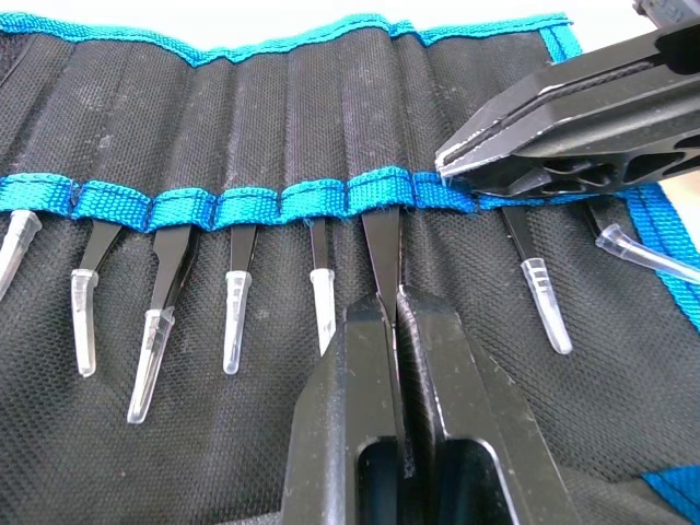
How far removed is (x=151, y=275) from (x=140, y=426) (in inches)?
1.40

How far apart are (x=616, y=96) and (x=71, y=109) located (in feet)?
0.494

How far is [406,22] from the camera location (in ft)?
0.525

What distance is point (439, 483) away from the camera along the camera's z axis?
0.199 feet

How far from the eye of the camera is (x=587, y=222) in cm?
11.3

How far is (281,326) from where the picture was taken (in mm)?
100

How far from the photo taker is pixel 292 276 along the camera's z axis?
107 mm

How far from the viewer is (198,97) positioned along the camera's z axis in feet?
0.480

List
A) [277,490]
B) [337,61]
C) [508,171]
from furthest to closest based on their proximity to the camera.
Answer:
1. [337,61]
2. [508,171]
3. [277,490]

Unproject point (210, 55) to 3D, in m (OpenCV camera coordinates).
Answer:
(-0.052, -0.077, 0.158)

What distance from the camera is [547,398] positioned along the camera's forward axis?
0.092 meters

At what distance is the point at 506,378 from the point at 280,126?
0.103 meters

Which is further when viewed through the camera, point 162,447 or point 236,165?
point 236,165

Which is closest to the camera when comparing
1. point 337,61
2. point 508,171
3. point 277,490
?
point 277,490

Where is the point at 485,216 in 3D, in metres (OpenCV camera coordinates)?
(0.035, -0.012, 0.114)

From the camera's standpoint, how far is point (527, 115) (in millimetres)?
98

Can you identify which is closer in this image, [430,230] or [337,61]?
[430,230]

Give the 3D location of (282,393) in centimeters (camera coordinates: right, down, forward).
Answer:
(-1.5, 2.8, 9.2)

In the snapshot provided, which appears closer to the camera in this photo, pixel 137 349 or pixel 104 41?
pixel 137 349

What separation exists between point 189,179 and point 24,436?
71mm

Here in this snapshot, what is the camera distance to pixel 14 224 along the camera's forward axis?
0.109 m

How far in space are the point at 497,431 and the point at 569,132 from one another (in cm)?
7.0

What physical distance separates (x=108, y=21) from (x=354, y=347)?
0.180 meters
